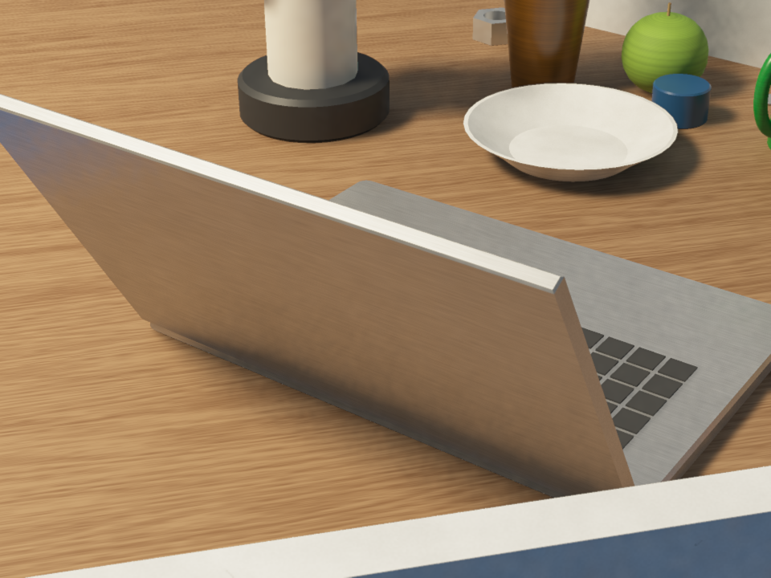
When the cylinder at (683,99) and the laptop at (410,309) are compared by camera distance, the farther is the cylinder.
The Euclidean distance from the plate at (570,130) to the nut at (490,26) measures 0.200 m.
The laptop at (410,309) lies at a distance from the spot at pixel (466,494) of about 0.141 m.
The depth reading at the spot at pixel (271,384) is 0.756 m.
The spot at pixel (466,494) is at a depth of 0.672 m.
